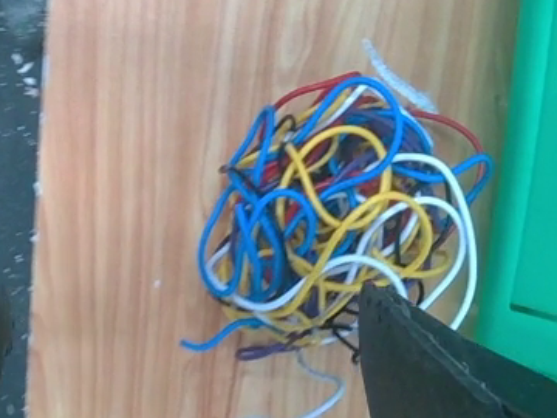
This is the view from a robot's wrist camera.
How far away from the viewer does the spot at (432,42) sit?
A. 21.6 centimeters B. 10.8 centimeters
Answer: A.
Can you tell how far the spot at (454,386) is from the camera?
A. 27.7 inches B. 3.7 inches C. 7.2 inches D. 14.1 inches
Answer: B.
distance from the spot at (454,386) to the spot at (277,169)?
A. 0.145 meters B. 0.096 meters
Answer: B.
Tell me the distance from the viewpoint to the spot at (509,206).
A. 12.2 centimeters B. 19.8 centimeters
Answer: B.
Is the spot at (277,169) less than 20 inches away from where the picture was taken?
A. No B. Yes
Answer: B.
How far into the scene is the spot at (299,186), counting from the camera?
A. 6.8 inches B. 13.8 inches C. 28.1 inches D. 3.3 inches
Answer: A.
